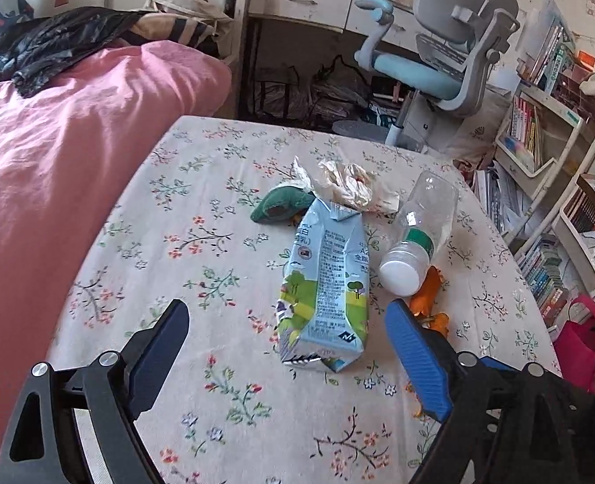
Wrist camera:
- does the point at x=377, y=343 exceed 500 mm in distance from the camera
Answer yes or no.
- No
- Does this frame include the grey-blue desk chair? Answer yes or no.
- Yes
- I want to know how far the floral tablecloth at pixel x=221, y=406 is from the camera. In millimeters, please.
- About 143 mm
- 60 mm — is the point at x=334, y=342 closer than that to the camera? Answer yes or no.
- No
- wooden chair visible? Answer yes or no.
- No
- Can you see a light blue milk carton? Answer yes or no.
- Yes
